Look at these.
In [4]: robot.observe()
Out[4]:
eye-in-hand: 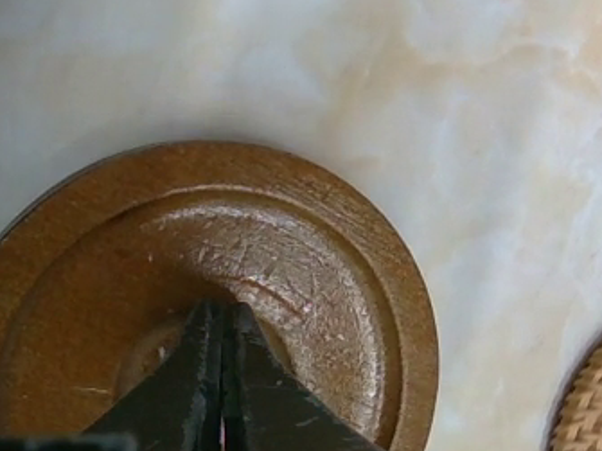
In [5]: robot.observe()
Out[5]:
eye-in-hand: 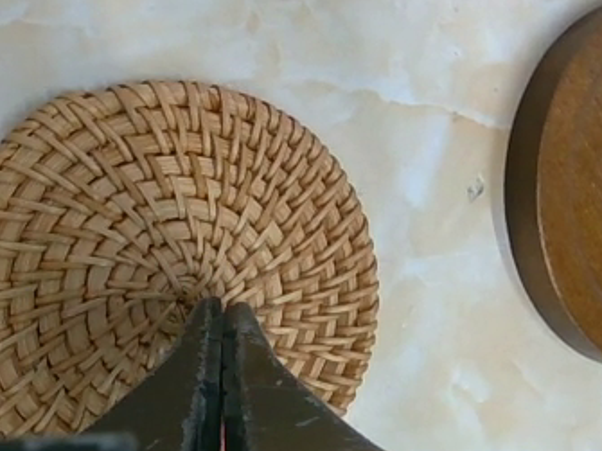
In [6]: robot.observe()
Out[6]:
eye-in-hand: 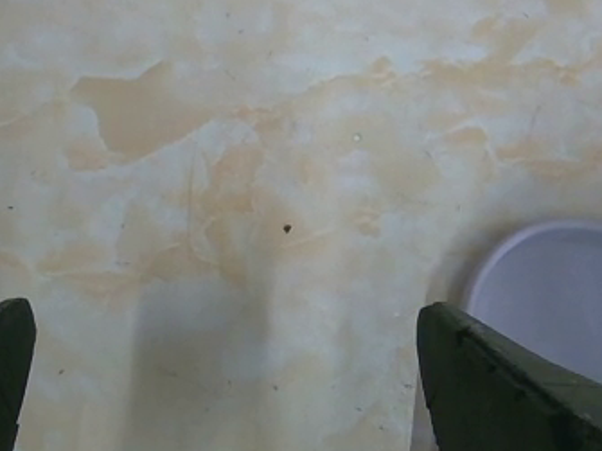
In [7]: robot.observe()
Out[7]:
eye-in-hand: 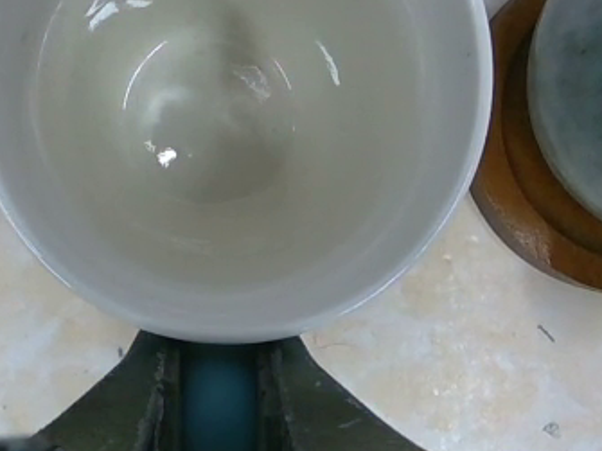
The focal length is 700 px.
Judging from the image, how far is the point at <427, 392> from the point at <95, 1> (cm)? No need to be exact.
16
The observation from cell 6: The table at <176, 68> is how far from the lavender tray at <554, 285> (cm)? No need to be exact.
13
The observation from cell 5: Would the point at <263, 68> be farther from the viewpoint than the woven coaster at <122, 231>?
Yep
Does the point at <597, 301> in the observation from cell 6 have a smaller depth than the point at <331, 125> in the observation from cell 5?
Nope
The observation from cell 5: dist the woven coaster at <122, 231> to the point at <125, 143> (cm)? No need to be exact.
2
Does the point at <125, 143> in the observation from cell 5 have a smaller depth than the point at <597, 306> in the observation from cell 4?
Yep
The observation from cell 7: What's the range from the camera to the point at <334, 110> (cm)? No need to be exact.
15
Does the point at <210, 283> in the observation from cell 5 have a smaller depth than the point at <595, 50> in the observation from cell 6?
Yep
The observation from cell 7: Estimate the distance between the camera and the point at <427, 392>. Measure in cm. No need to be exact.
23
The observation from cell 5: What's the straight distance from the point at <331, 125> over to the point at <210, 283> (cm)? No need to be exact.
5
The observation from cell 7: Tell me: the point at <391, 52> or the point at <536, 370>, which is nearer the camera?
point at <391, 52>
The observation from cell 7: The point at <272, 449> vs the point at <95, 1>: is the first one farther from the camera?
Nope
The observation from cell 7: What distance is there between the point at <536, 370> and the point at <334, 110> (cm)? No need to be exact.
13
